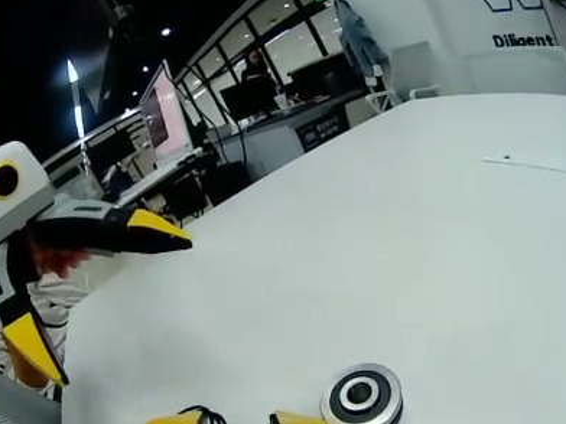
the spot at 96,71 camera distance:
0.626 metres
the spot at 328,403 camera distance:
0.129 metres
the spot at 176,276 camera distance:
0.390 metres
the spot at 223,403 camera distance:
0.169 metres
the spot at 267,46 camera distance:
3.915 metres
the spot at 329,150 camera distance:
0.693 metres
